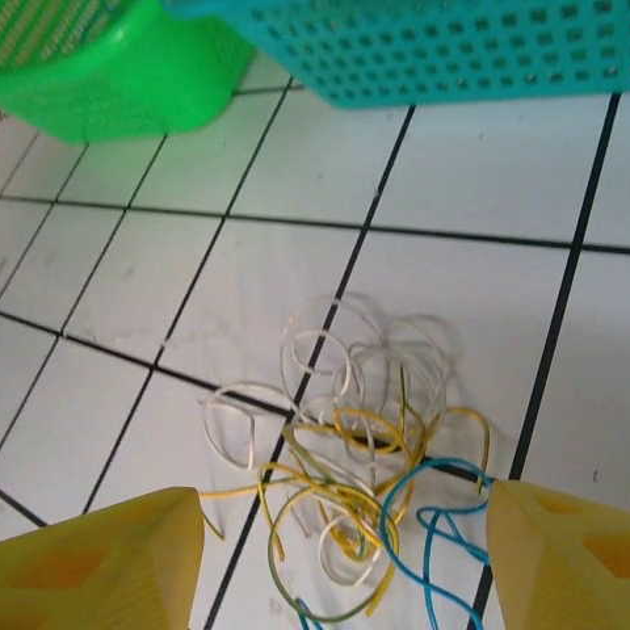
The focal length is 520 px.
Looking at the wrist camera feed, what's the up/down separation between the teal basket at (366, 53) and the gripper's pointing line, in meters? Tell me briefly.
0.077 meters up relative to the gripper axis.
In camera terms, does the TCP go up or down to point at the green basket at (89, 71)? Tell me briefly.
The gripper should go up.
The gripper must shift which way to line up with the teal basket at (366, 53), left or right? Tell me briefly.
Pretty sure it's right.
left/right distance from the fingertips to the green basket at (89, 71)
Give it in meters. Tell me briefly.
0.134 meters to the left or so.
Question for the scene: gripper goes 0.4 meters ahead in its facing direction — is the teal basket at (366, 53) still beyond it?
nope
how much further forward from the gripper tips to the green basket at (89, 71)
Give it in meters. Tell me briefly.
0.243 meters forward.
